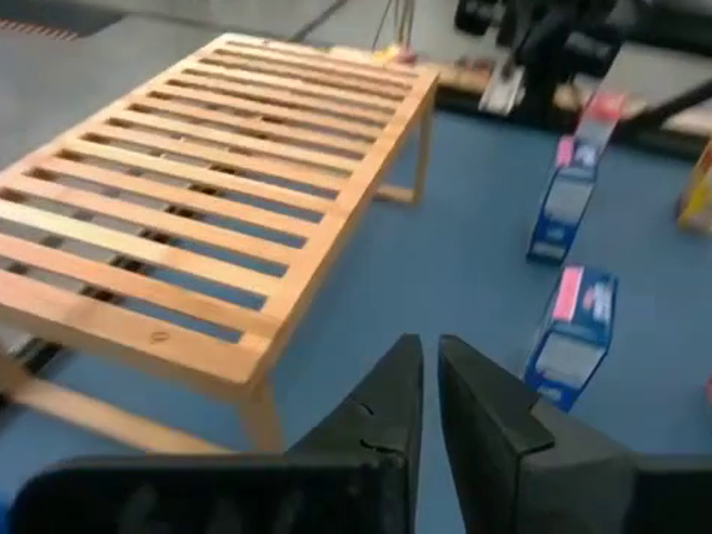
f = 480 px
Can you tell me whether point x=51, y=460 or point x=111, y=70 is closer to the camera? point x=51, y=460
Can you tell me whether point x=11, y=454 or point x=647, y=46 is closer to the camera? point x=11, y=454
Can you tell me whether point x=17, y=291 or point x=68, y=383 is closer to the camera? point x=17, y=291
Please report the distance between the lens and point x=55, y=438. about 399 mm
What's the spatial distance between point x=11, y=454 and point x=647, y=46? about 1187 mm
